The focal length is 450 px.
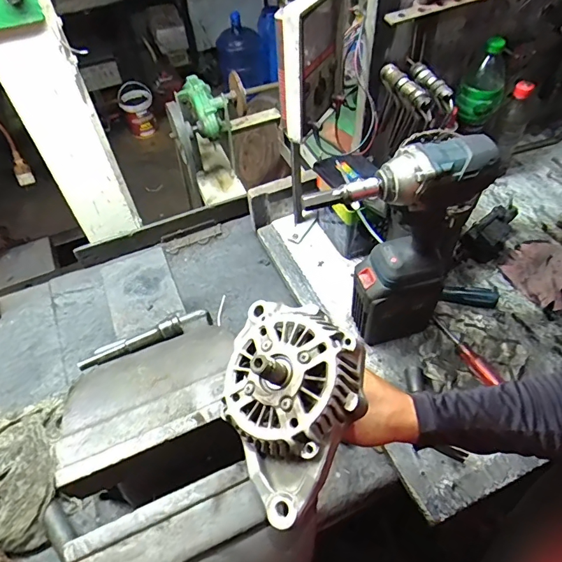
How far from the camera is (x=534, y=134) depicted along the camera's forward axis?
102.4cm

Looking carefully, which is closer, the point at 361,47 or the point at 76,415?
the point at 76,415

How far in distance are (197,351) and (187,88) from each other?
78.6 cm

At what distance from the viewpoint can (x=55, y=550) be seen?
0.573m

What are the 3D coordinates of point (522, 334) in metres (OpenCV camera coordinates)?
(0.383, 0.085, 0.708)

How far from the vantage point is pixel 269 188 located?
857 millimetres

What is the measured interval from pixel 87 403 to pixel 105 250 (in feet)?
1.643

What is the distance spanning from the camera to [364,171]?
0.800 metres

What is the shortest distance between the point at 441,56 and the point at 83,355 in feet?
2.706

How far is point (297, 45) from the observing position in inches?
21.58

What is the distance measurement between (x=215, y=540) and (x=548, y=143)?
3.537 ft

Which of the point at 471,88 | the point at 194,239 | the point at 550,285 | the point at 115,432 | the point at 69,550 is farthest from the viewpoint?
the point at 194,239

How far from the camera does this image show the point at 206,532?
1.130ft

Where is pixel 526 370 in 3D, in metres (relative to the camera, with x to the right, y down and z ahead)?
(0.369, 0.134, 0.669)

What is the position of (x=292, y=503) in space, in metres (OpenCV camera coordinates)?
(0.009, 0.160, 0.322)

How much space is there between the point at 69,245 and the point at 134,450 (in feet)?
3.345

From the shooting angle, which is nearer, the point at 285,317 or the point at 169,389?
the point at 285,317

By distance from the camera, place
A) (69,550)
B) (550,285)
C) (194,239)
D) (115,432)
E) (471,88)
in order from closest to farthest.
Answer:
(69,550), (115,432), (550,285), (471,88), (194,239)

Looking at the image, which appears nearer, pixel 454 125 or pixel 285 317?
pixel 285 317

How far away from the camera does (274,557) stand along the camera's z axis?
13.83 inches

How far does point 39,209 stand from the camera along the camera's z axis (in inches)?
86.66

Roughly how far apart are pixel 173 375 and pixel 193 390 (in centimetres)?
3.5

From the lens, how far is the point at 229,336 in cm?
48.7
